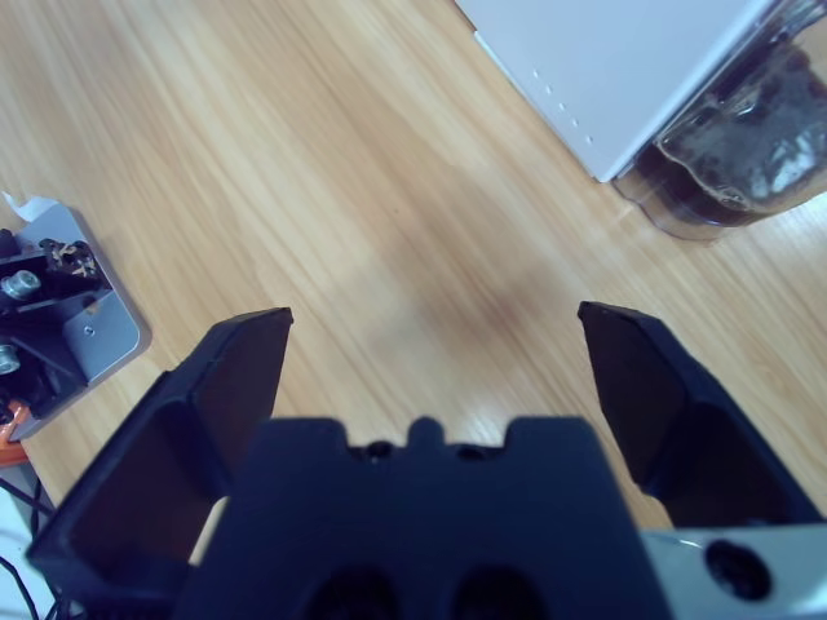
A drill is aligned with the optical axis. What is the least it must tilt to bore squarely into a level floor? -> ~8 deg
